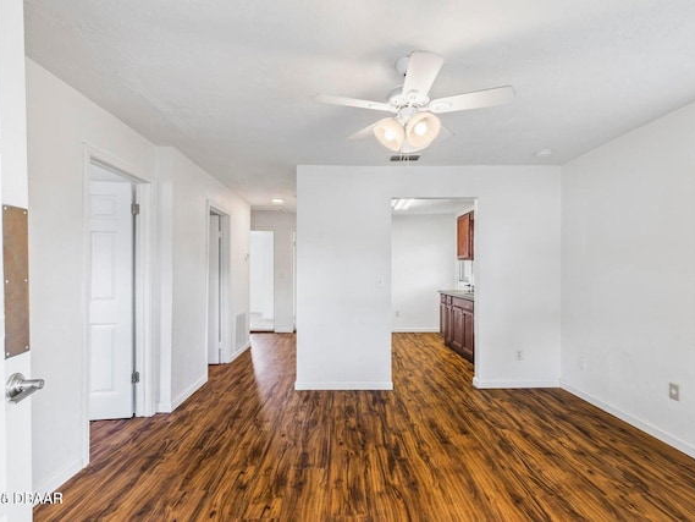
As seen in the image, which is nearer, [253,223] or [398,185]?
[398,185]

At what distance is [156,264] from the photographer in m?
3.05

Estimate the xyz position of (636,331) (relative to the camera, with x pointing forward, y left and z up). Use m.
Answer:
(2.69, -2.34, -0.57)

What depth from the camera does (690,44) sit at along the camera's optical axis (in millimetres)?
1636

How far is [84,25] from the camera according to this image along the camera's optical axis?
1568mm

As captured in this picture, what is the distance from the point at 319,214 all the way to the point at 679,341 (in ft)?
10.2

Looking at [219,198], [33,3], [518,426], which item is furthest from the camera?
[219,198]

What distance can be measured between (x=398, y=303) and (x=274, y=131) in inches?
186

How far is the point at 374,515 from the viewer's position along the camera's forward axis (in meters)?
1.78

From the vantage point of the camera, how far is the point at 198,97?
86.7 inches

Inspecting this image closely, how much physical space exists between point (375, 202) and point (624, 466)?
9.43ft

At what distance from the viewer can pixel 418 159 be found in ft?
11.2

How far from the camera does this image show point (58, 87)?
2020mm

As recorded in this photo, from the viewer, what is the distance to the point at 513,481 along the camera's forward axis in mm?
2046

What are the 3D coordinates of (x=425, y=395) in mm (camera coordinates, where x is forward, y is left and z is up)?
(3431, -798, -1360)

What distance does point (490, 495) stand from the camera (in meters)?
1.92

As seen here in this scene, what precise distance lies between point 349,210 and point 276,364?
2.35 meters

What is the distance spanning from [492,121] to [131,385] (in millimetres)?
3616

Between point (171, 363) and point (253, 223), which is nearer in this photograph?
point (171, 363)

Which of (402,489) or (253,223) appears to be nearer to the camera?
(402,489)

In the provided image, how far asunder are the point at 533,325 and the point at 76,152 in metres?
4.22

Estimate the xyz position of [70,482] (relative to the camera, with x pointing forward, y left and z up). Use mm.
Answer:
(2118, 1684, -1346)

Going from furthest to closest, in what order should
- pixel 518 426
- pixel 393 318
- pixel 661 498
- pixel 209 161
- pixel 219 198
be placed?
pixel 393 318 → pixel 219 198 → pixel 209 161 → pixel 518 426 → pixel 661 498
